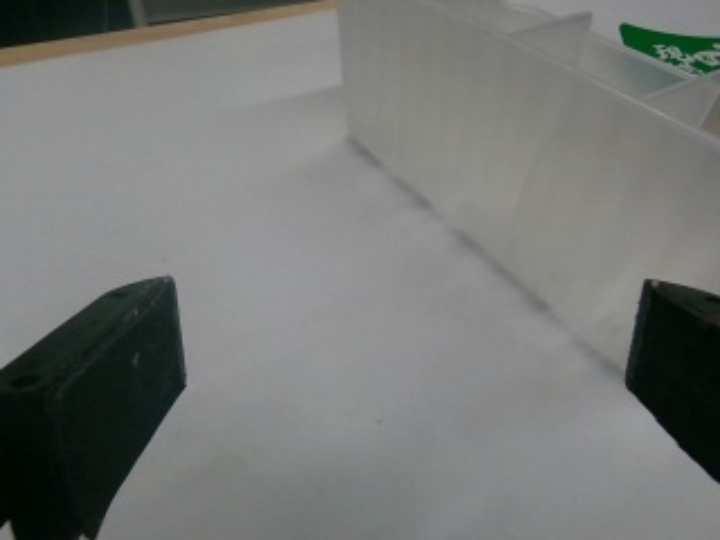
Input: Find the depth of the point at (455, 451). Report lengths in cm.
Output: 16.6 cm
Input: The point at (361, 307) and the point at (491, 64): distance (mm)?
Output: 106 mm
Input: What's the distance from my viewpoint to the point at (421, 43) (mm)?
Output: 200 mm
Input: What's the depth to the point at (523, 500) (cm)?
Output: 15.6 cm
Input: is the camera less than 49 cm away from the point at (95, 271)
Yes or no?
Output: yes
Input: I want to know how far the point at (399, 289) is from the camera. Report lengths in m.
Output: 0.216 m
